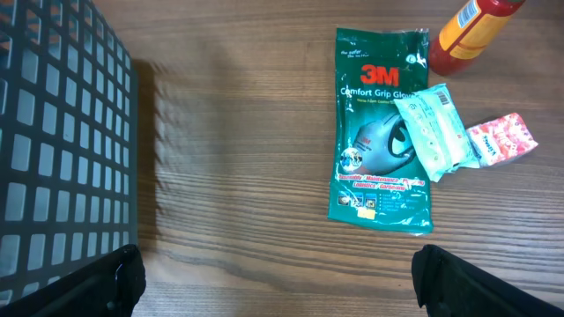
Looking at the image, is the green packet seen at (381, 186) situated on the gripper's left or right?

right

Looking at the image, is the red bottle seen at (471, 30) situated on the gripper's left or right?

right

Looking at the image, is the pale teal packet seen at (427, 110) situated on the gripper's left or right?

right

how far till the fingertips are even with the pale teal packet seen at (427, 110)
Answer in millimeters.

298 millimeters

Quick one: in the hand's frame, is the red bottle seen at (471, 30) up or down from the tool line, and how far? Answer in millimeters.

up: 62 millimeters

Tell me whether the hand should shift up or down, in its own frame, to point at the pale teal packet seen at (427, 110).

down

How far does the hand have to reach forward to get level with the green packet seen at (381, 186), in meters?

0.254 meters

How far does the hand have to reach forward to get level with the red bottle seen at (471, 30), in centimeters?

30.1 centimeters

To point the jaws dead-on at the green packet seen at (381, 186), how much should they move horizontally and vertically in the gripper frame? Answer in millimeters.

right: 136 millimeters, then down: 127 millimeters

